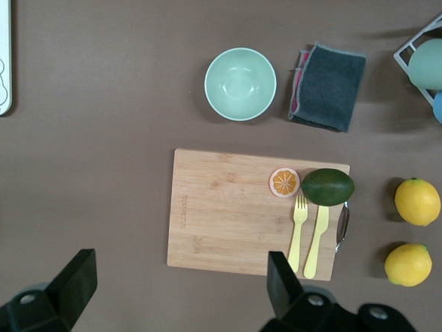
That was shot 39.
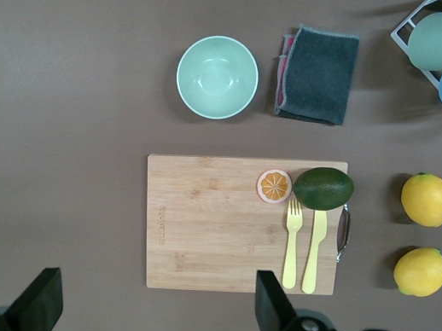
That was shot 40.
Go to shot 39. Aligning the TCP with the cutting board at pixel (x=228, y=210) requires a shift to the right.
